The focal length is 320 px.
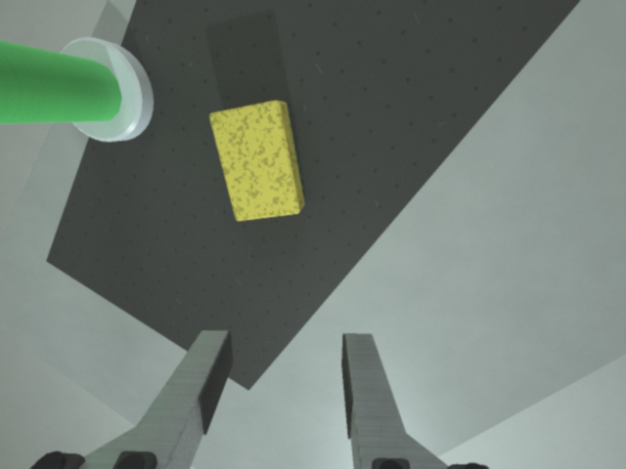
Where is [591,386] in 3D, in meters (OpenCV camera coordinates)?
(1.174, 0.642, 1.333)

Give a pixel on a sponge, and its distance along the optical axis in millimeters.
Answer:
[259,159], 278 millimeters

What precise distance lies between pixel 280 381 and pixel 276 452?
0.442ft

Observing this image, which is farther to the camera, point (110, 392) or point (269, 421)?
point (110, 392)

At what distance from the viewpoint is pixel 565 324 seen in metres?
0.325

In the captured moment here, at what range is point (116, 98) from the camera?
0.942ft

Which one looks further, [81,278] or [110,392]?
[110,392]

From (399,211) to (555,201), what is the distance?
13.7cm

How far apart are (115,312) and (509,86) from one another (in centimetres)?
49.8

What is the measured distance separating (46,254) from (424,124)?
466 mm

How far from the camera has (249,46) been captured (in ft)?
0.920

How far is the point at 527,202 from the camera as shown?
290 mm

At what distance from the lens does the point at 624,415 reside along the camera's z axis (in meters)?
1.356

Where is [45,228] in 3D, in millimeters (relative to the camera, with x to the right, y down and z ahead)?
(-324, -8, 383)

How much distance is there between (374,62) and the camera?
0.270 meters

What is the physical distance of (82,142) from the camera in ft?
1.104

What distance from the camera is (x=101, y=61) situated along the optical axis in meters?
0.285

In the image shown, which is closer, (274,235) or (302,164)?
(302,164)
